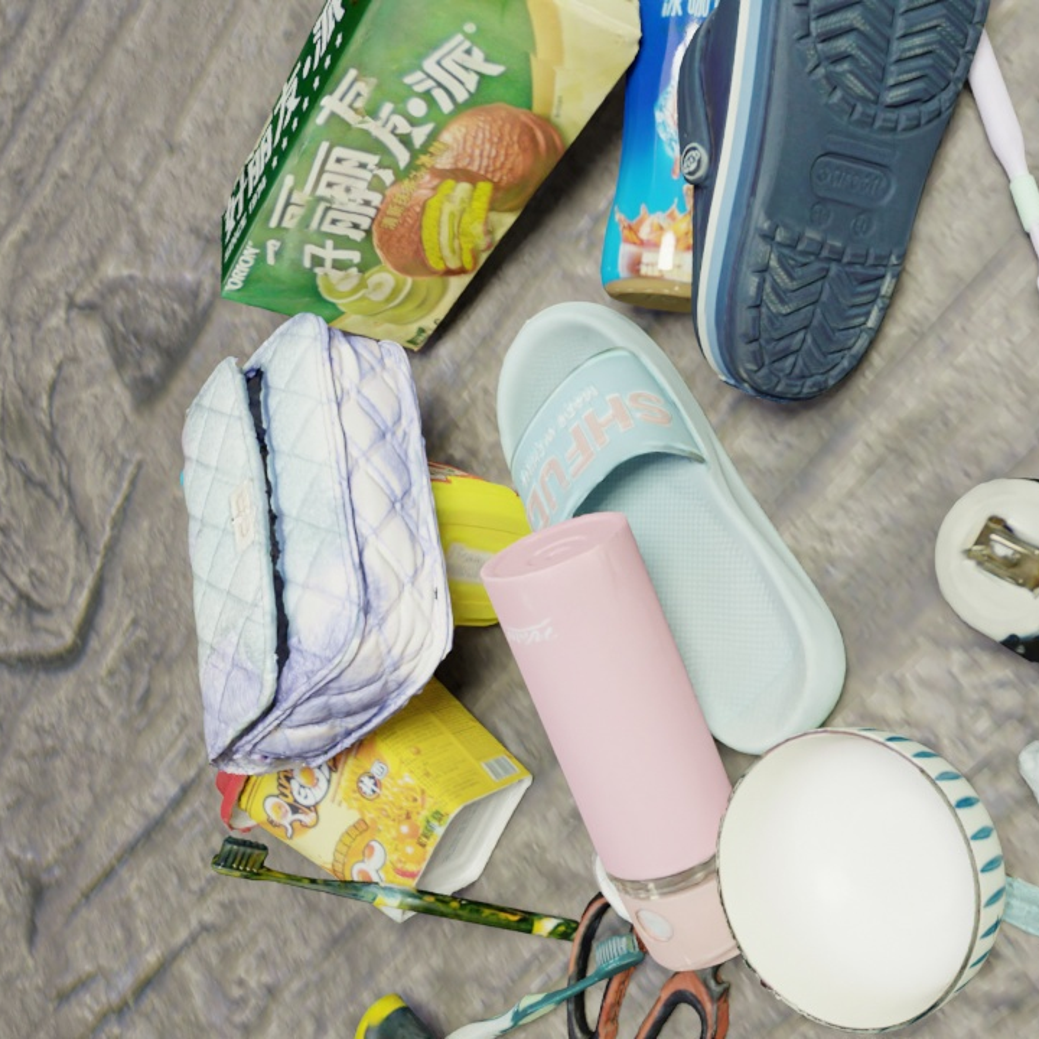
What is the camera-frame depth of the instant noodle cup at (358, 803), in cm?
69.0
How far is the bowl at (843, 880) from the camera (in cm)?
53.7
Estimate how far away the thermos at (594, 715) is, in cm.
57.5
